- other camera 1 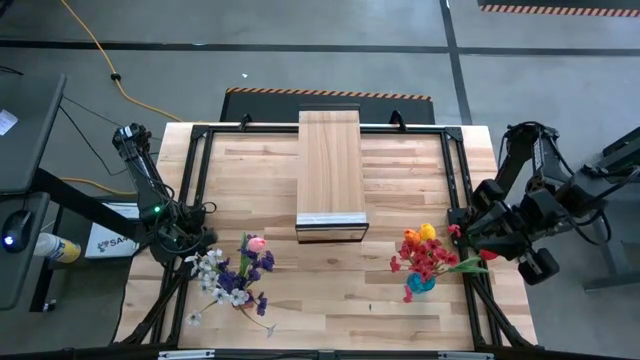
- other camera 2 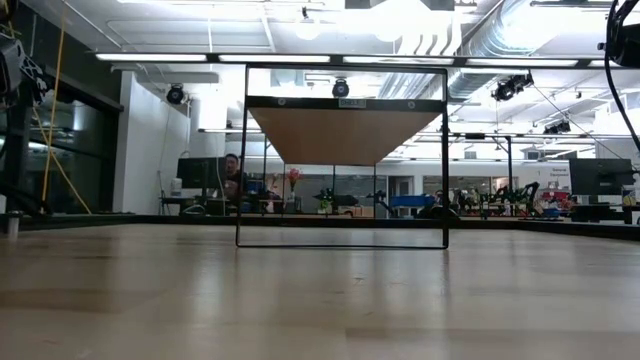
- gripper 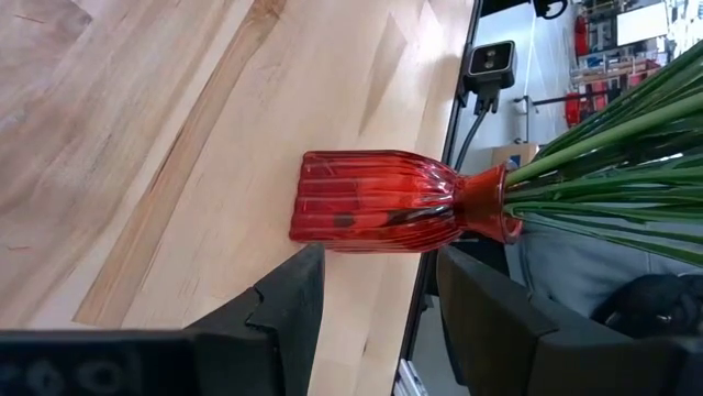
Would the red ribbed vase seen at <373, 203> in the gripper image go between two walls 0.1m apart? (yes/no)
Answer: yes
